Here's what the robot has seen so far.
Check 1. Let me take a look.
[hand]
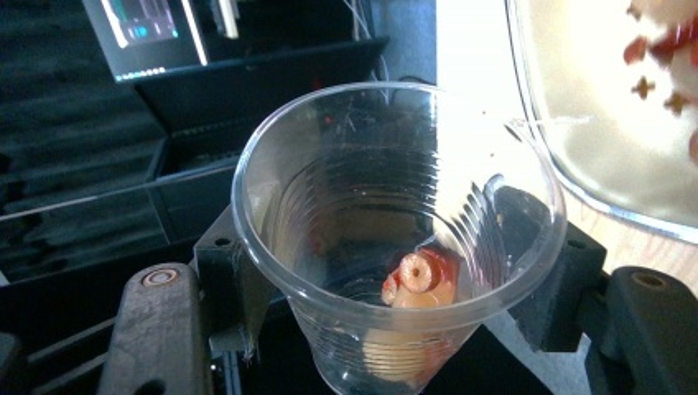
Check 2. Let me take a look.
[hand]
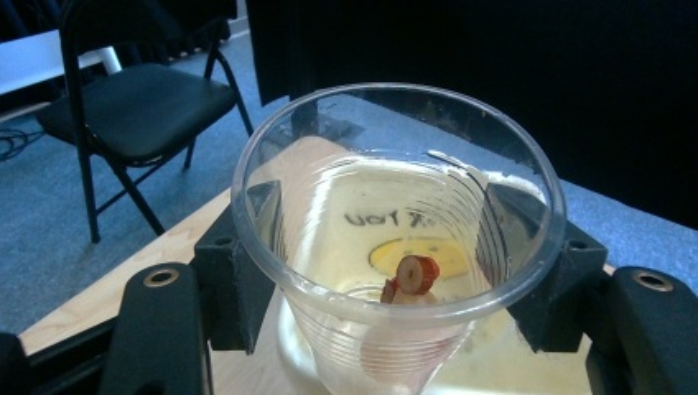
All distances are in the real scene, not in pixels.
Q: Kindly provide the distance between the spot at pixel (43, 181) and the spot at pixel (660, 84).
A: 6.5 ft.
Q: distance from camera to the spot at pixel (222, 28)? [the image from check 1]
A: 4.1 ft.
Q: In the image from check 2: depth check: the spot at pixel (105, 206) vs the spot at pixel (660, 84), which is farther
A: The spot at pixel (105, 206).
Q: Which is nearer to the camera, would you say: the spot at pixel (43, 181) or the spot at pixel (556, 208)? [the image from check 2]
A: The spot at pixel (556, 208).
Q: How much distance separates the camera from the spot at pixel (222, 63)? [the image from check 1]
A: 4.4 ft.
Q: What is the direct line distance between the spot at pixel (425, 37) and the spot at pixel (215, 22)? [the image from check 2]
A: 2.2 ft.
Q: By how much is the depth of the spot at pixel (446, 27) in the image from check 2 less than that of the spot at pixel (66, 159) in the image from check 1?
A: 1.9 ft.
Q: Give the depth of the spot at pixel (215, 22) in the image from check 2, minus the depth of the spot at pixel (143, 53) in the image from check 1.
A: -1.6 ft.
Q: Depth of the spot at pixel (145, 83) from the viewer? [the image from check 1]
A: 4.3 ft.
